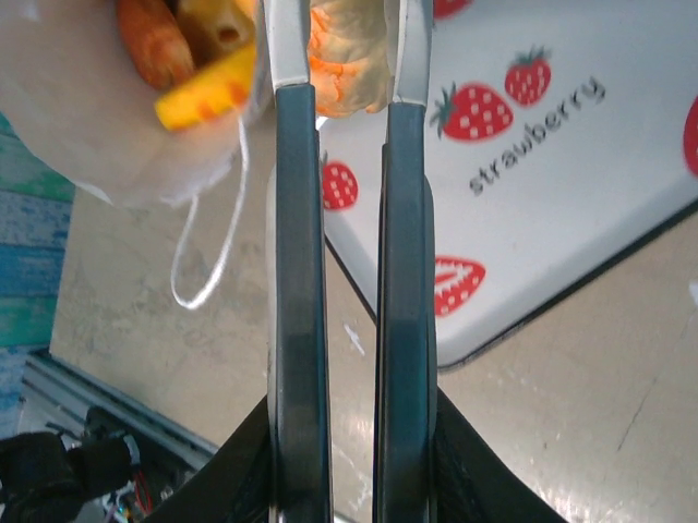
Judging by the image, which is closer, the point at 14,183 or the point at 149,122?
the point at 149,122

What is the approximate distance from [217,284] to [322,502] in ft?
1.38

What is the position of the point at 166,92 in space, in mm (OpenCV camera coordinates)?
(-162, -148, 375)

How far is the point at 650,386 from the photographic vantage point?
261 mm

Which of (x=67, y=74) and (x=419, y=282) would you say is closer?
(x=419, y=282)

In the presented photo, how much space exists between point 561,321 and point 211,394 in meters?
0.36

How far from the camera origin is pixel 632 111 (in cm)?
27.6

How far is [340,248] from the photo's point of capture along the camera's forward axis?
380mm

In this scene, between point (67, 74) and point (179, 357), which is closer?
point (67, 74)

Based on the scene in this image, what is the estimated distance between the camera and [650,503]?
256mm

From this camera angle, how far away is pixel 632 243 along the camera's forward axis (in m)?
0.27

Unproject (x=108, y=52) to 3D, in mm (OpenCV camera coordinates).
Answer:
(-197, -169, 346)

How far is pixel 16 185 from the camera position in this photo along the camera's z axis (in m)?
0.65

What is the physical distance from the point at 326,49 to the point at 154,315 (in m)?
0.46

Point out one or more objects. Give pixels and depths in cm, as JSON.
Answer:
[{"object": "strawberry tray", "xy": [567, 219], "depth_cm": 29.1}]

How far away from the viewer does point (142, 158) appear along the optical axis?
331 mm

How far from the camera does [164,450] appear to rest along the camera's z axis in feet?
1.60

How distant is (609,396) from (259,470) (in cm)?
27.5
